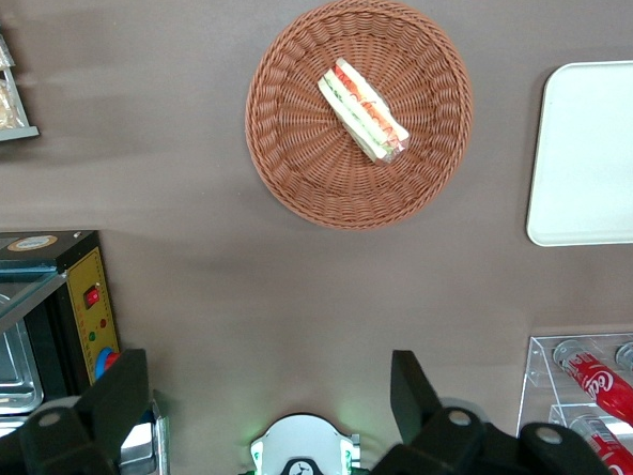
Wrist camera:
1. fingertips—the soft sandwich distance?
38.6 cm
